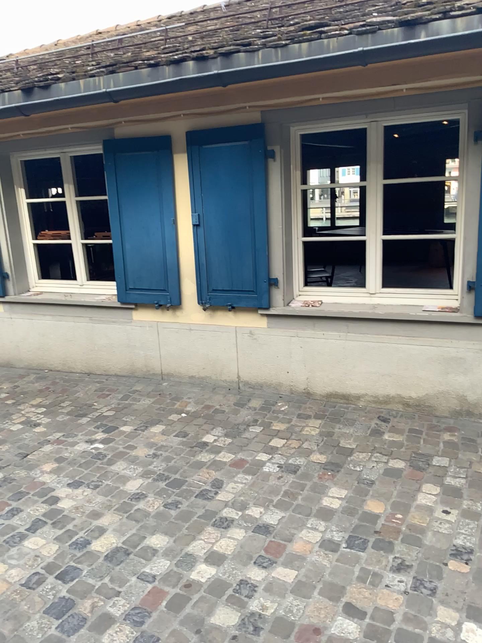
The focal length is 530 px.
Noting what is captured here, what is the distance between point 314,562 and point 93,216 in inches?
133

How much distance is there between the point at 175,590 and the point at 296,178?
265 centimetres

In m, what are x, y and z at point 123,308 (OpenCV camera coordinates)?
(-0.95, -0.04, 4.33)

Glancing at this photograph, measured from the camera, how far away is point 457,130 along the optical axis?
333 centimetres

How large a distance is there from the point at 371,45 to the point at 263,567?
2.65 m

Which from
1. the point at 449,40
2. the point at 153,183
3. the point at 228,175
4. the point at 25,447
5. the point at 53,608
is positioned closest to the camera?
the point at 53,608

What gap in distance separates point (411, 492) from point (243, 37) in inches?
112

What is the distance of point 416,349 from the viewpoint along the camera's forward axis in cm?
346

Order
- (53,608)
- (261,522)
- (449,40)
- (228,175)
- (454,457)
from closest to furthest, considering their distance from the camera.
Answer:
(53,608)
(261,522)
(449,40)
(454,457)
(228,175)

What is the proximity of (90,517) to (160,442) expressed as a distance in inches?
31.1

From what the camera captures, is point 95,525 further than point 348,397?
No

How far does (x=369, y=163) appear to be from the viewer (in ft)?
11.7

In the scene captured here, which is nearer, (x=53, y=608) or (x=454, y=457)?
(x=53, y=608)

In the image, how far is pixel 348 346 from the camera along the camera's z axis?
3.66m

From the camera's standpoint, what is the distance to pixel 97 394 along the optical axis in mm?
4137

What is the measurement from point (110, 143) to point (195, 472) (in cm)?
251

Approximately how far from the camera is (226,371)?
4098 millimetres

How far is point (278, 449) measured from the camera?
314 centimetres

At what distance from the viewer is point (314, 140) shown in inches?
143

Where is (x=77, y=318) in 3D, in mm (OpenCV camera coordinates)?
(-1392, 39, 4578)

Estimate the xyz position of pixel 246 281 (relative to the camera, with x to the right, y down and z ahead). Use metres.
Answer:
(0.04, -0.24, 3.82)

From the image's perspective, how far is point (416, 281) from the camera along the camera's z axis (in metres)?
3.64

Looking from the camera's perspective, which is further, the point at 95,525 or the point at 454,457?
the point at 454,457
